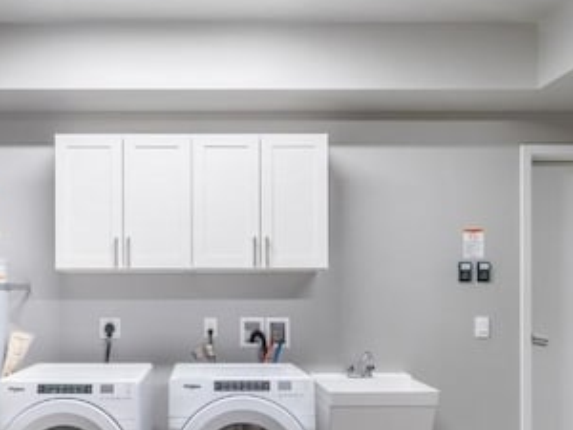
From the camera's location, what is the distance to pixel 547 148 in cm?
384

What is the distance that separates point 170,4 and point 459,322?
90.5 inches

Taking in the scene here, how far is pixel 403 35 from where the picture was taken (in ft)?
11.0

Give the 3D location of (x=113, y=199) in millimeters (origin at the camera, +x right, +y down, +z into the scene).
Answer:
(-887, -76, 3122)

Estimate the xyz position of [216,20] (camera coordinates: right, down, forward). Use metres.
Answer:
(-0.36, -0.95, 3.21)

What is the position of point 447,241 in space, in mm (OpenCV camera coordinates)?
(895, 170, 3727)

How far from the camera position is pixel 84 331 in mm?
3345

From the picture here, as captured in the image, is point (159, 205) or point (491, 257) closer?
point (159, 205)

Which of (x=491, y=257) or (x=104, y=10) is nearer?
(x=104, y=10)

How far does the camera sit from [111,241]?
309cm

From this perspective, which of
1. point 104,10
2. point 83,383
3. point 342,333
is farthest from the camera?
point 342,333

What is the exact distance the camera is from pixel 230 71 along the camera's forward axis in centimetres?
321

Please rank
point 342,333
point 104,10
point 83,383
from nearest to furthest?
1. point 83,383
2. point 104,10
3. point 342,333

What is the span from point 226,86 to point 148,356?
151cm

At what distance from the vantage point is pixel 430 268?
369 centimetres

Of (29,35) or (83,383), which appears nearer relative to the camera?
(83,383)

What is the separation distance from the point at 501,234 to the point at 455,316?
1.75 ft

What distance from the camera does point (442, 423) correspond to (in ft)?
11.7

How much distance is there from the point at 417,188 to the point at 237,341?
4.40 ft

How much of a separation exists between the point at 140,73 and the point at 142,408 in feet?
5.36

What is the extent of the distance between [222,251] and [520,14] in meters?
1.84

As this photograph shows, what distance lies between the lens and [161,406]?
11.0ft

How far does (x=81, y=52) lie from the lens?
10.2 ft
